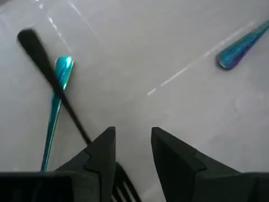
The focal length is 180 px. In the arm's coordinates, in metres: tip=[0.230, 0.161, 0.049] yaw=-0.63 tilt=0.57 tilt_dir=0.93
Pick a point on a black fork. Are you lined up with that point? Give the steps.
Black fork: at (52, 84)
Where the gripper would land: (129, 138)
Gap right in the image ~ -0.073 m
Gap up in the image ~ 0.051 m
Image right, in the arm's axes = (cos(yaw), sin(yaw)) = (cos(-0.63), sin(-0.63)) = (0.808, -0.589)
Image up, in the arm's axes = (-sin(yaw), cos(yaw)) = (0.589, 0.808)
Move = gap right * image right + gap up * image up = -0.073 * (0.808, -0.589) + 0.051 * (0.589, 0.808) = (-0.029, 0.084) m
New position = tip + move = (0.230, 0.161) + (-0.029, 0.084) = (0.201, 0.245) m
Length of the move = sqrt((-0.029)**2 + 0.084**2) = 0.089 m
Lined up (within 0.02 m)? 0.089 >= 0.02, so no
